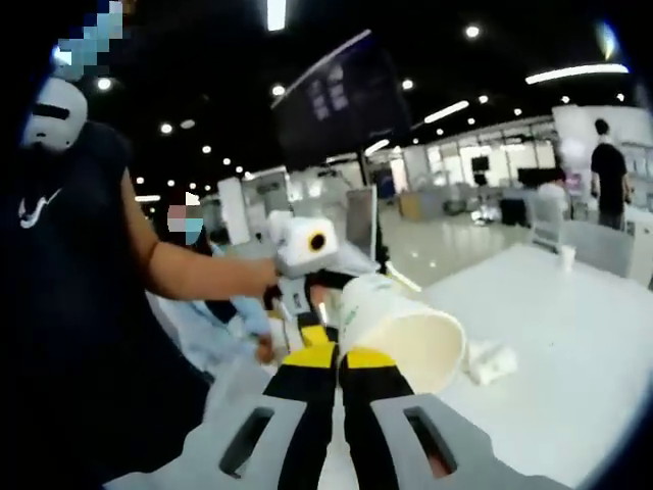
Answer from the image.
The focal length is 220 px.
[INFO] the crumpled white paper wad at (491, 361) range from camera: 12 in
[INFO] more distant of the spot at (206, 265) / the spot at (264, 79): the spot at (264, 79)
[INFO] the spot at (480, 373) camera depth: 11 in
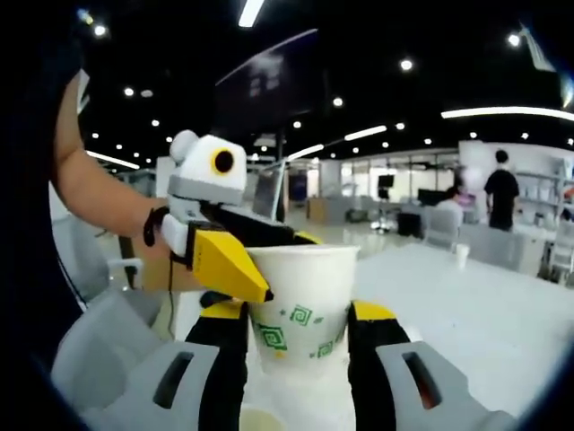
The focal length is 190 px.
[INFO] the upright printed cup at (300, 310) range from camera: 3 in
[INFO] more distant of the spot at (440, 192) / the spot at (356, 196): the spot at (356, 196)
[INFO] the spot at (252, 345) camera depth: 13 in
